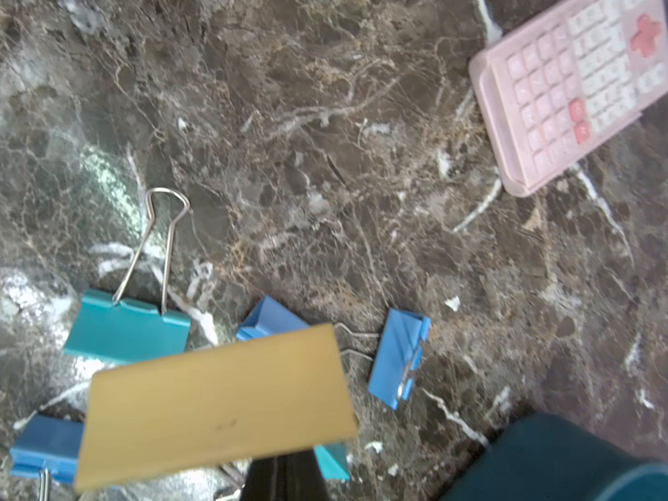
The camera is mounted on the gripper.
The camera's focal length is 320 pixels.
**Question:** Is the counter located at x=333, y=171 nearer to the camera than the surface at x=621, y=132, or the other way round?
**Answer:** counter located at x=333, y=171

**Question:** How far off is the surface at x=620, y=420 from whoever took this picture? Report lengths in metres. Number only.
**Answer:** 0.302

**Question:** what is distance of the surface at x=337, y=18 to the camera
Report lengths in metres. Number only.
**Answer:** 0.166

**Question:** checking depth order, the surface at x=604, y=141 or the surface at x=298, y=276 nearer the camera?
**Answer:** surface at x=298, y=276

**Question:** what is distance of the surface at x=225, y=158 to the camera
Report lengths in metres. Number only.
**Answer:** 0.154

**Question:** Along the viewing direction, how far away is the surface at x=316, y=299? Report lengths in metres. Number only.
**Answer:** 0.184

